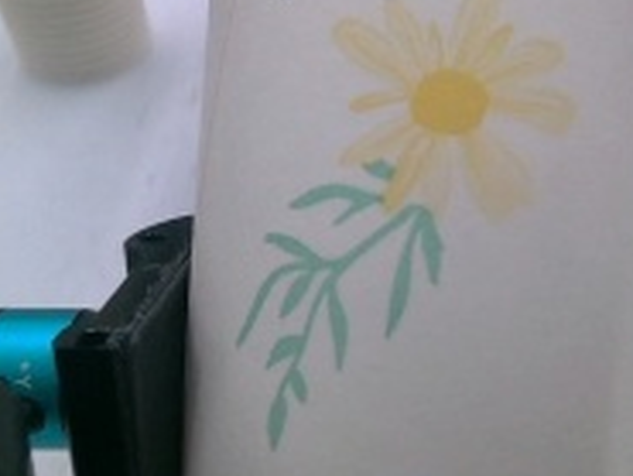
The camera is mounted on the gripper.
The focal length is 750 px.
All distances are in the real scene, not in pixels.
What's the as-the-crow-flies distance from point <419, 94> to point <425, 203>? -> 11 mm.
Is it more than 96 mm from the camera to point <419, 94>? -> Nope.
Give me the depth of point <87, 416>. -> 77 mm.
